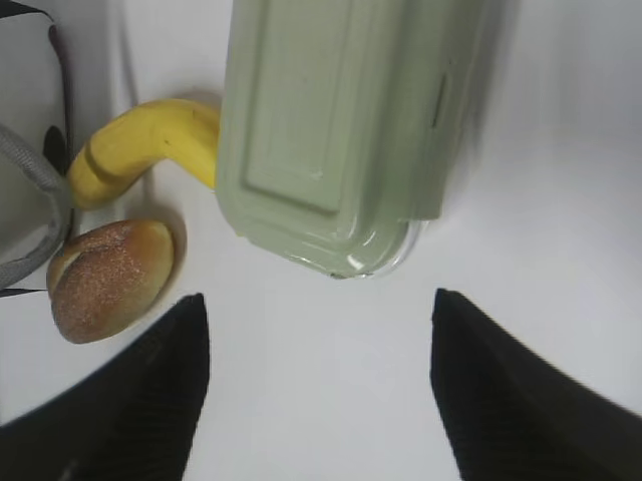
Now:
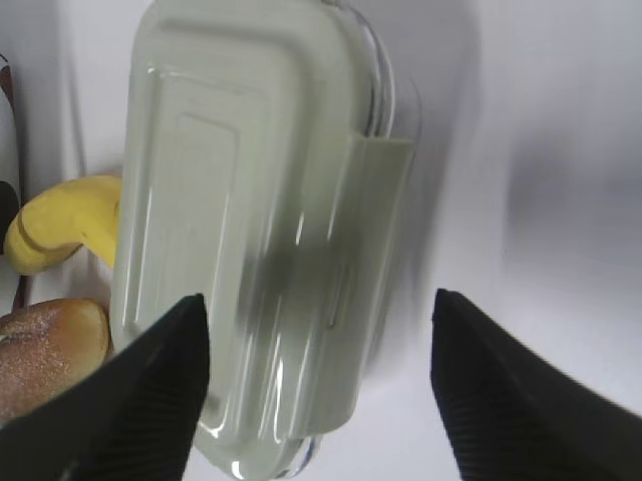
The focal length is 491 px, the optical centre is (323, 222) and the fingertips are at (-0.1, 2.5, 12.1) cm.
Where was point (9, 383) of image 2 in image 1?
[92, 289]
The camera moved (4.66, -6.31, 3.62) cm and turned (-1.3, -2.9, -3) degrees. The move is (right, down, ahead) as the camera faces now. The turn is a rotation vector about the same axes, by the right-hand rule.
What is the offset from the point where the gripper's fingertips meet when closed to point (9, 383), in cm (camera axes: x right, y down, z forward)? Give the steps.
Match in image 1: (92, 289)
Lens distortion: small
Corrected for the turn = (92, 289) rotated by (1.3, 2.9, 3) degrees = (119, 265)
Shift in y = 265 - 383 = -118 px
Pixels from centre = 265 - 222 = 43 px
Depth = (focal length · move down - pixels from centre · move ahead) / shift = (491 · (-6.31) - 43 · 3.62) / (-118) = (-3098.21 - 155.66) / (-118) = -3253.87 / (-118) = 27.6 cm
Right of the camera ≈ -17.5 cm
Down from the camera ≈ 9.0 cm
Offset = (right, down, depth) - fingertips = (-17.5, 9.0, 27.6) - (-0.1, 2.5, 12.1) = (-17.4, 6.5, 15.5) cm
Between the fingers? no
